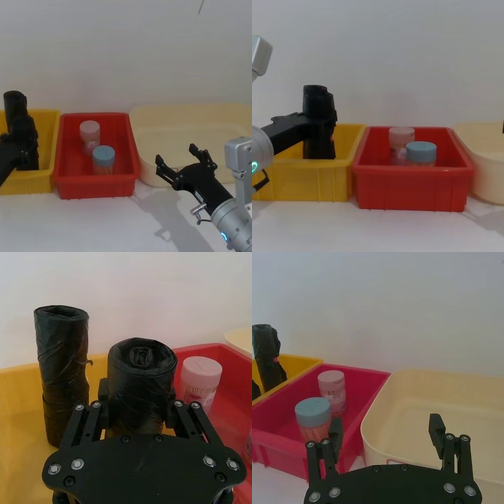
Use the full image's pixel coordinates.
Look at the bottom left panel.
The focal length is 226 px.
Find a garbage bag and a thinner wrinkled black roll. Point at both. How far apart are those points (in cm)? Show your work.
Garbage bag: pixel (141, 380), depth ≈ 13.8 cm
Thinner wrinkled black roll: pixel (62, 378), depth ≈ 23.4 cm
Difference across the image ≈ 7.7 cm
Depth difference = 23.4 − 13.8 = 9.6 cm
Total distance = √(difference across the image² + depth difference²) = √(7.7² + 9.6²) = 12.3 cm
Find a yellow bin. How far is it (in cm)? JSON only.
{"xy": [1, 419], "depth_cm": 27.8}
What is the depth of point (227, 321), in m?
0.521
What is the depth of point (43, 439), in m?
0.294
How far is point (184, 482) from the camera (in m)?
0.094
